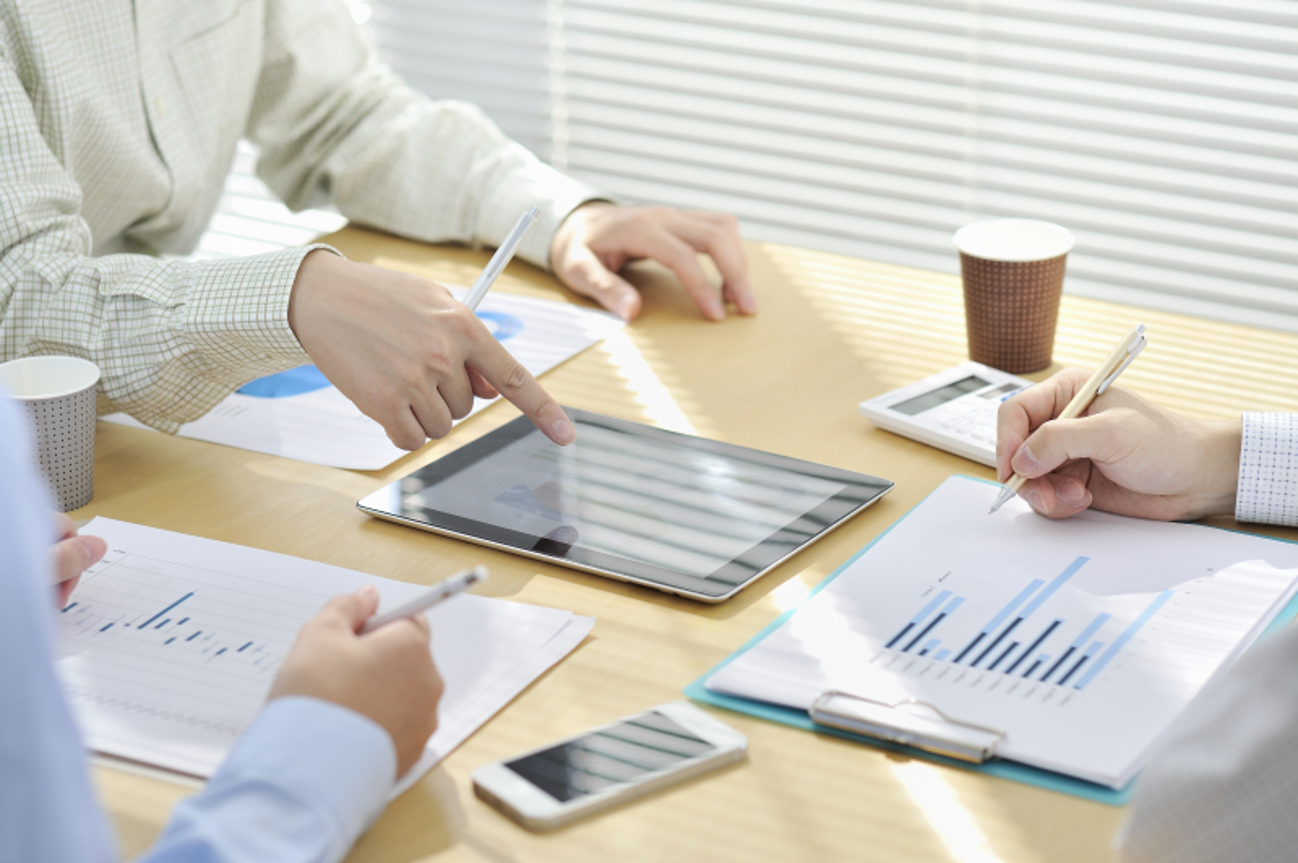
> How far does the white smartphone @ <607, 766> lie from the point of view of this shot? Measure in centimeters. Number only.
90.7
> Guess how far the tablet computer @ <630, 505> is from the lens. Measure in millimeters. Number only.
1118
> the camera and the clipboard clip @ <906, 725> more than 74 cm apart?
yes
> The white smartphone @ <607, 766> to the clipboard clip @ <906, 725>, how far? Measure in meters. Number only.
0.139
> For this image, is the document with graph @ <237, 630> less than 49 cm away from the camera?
no
